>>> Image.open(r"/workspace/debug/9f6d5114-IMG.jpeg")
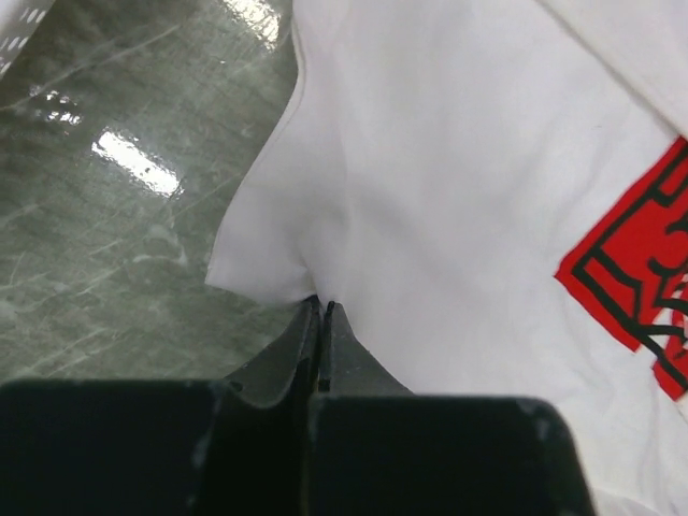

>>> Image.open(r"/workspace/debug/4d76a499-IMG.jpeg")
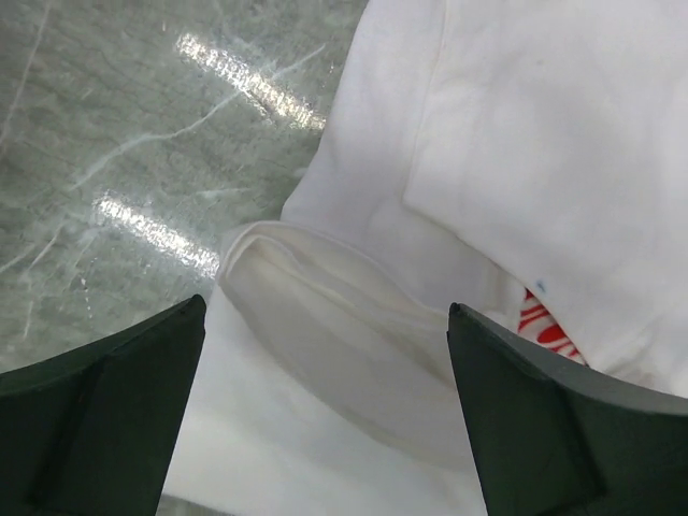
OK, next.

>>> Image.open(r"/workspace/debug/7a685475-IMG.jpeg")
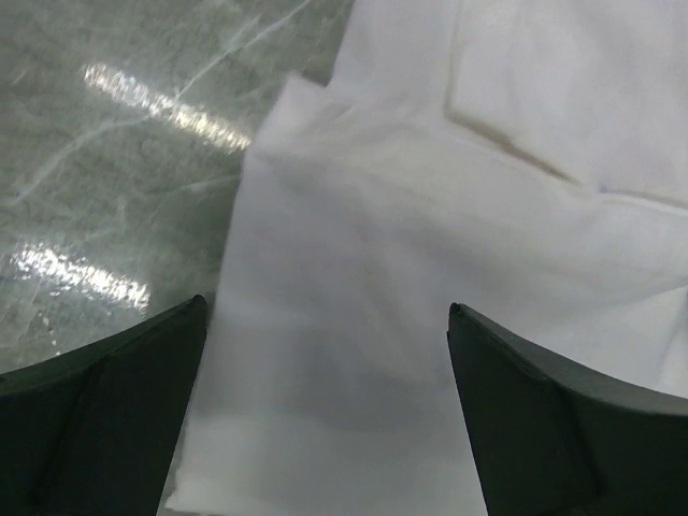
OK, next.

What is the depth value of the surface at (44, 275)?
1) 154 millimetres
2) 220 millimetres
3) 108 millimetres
1)
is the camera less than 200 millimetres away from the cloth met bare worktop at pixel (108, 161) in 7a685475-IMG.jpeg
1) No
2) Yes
2)
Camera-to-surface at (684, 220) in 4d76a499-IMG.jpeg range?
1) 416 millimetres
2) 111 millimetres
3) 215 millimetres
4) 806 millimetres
3)
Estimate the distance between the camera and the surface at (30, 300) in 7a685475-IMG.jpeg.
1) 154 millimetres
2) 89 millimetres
1)
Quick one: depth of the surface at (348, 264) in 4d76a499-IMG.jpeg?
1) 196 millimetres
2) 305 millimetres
1)
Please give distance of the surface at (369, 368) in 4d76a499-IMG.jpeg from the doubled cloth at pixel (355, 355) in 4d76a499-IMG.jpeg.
10 millimetres
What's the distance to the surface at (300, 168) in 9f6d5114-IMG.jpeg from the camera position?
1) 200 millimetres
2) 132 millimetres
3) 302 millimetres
1)
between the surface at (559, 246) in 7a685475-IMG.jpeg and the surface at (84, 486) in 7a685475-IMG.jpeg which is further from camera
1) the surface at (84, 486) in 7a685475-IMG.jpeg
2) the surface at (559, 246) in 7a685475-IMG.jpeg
2)
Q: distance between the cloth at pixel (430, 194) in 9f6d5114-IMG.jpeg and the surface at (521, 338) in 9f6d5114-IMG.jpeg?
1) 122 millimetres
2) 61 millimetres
1)
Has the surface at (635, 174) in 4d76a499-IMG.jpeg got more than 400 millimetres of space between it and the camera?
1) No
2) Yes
1)
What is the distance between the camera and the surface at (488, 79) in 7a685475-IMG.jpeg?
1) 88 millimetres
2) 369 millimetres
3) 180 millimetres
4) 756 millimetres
3)
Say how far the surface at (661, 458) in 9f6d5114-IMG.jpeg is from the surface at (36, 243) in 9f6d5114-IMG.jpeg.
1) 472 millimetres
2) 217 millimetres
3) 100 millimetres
1)
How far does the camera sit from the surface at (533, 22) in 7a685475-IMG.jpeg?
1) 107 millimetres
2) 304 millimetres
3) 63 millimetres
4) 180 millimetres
4)
